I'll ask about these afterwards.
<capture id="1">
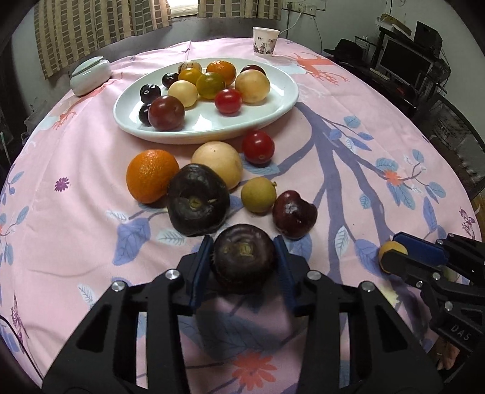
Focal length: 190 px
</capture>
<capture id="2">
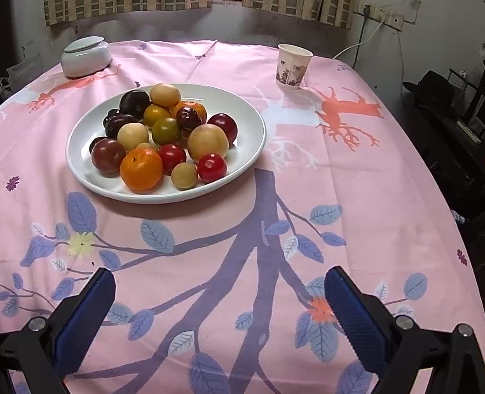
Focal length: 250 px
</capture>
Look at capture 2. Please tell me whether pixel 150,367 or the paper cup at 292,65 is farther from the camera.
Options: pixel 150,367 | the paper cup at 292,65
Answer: the paper cup at 292,65
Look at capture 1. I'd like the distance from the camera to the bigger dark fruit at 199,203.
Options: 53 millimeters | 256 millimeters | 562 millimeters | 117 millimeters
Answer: 117 millimeters
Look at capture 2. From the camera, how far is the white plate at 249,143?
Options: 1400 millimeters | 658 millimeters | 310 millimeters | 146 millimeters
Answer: 310 millimeters
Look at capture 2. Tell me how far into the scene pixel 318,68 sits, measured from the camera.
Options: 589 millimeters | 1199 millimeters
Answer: 589 millimeters
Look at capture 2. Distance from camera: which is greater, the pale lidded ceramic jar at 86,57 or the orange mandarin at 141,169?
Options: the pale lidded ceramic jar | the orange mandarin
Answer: the pale lidded ceramic jar
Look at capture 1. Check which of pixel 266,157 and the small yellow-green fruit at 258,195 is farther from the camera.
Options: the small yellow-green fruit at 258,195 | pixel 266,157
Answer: pixel 266,157
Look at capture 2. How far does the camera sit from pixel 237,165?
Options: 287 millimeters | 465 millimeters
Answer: 287 millimeters
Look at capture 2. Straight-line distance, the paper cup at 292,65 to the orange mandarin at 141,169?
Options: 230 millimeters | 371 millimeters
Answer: 371 millimeters
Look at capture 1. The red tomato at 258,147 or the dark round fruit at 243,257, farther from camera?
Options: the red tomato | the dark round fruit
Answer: the red tomato
